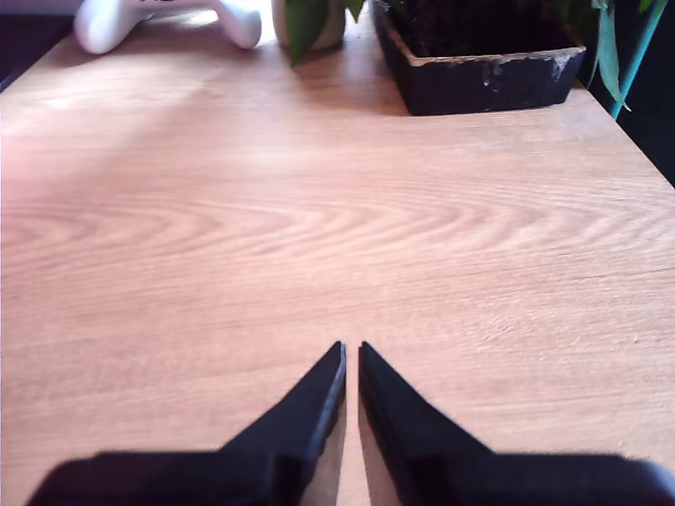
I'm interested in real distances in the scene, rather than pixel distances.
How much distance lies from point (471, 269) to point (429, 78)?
146mm

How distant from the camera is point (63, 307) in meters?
0.223

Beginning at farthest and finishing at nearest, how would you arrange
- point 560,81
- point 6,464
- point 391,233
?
point 560,81
point 391,233
point 6,464

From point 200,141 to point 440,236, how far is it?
173mm

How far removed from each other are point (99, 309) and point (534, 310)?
0.650 ft

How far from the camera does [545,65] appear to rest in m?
0.313

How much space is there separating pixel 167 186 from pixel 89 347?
11.3 cm

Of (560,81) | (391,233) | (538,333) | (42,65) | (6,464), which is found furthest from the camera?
(42,65)

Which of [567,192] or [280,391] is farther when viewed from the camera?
[567,192]

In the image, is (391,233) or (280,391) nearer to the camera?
(280,391)

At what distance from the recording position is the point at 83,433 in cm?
18.1

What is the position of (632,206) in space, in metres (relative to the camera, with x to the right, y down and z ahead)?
(0.160, -0.026, 0.268)

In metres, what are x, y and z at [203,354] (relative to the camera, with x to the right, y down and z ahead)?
(-0.060, 0.043, 0.203)

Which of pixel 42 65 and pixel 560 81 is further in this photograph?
pixel 42 65

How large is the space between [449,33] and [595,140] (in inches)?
5.36

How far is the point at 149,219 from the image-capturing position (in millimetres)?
265

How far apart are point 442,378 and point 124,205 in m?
0.199

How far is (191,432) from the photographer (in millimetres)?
180

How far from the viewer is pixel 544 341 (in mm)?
206

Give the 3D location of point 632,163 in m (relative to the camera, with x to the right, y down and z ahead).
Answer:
(0.177, -0.055, 0.297)

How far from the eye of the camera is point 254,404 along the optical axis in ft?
0.616

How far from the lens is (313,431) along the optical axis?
0.085 m

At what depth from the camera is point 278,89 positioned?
370mm
